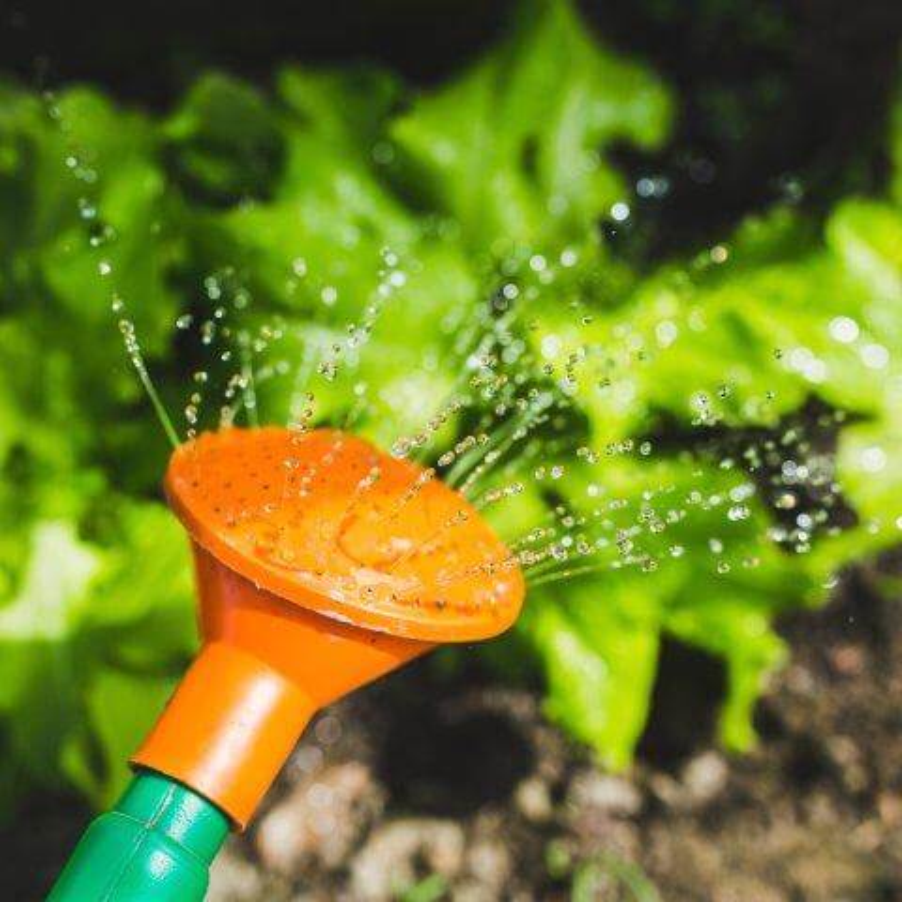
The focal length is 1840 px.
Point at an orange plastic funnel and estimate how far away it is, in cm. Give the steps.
Pixel: (311, 594)
Opposite edges: (160, 771), (416, 466)
Size in pixels = sqrt((416 - 160)^2 + (771 - 466)^2) = 398 px
True size ≈ 9.5 cm
Depth = focal length * true size / size in pixels = 1840 * 9.5 / 398 = 43.9 cm
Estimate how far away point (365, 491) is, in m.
0.462
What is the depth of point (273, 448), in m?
0.471
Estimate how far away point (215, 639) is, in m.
0.452
